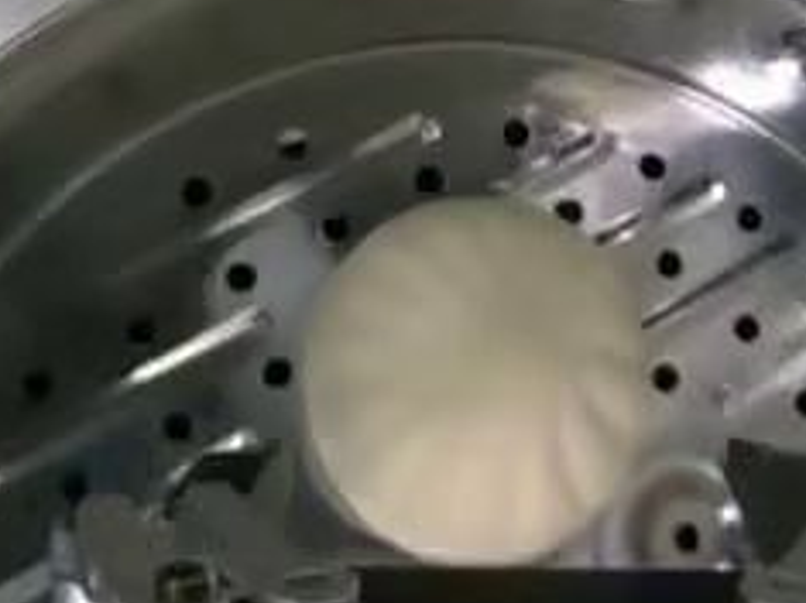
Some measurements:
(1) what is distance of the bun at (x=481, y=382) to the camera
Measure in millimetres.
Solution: The depth is 216 mm.
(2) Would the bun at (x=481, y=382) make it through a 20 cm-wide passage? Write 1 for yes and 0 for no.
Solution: 1
